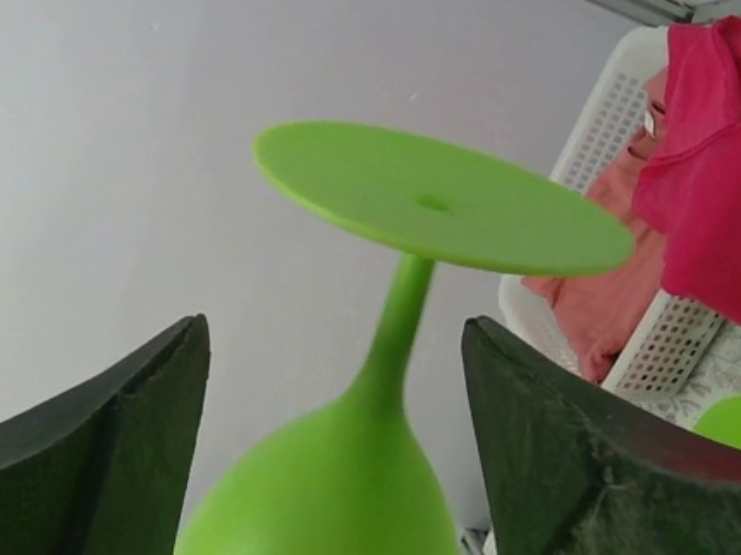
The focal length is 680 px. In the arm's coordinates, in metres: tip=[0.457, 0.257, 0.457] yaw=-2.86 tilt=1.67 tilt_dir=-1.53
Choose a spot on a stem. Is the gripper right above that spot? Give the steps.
Stem: pixel (377, 387)
Spot straight below the gripper: (380, 333)
Gap right in the image ≈ -0.009 m
Gap up in the image ≈ -0.008 m
Image right, in the arm's axes = (cos(yaw), sin(yaw)) = (cos(-2.86), sin(-2.86)) = (-0.961, -0.278)
Image up, in the arm's axes = (-sin(yaw), cos(yaw)) = (0.278, -0.961)
Move = gap right × image right + gap up × image up = -0.009 × (-0.961, -0.278) + (-0.008) × (0.278, -0.961) = (0.006, 0.010) m
New position = tip + move = (0.457, 0.257) + (0.006, 0.010) = (0.463, 0.267) m
Distance to move = √(0.006² + 0.010²) = 0.012 m
Lined up (within 0.02 m)? 0.012 < 0.02, so yes
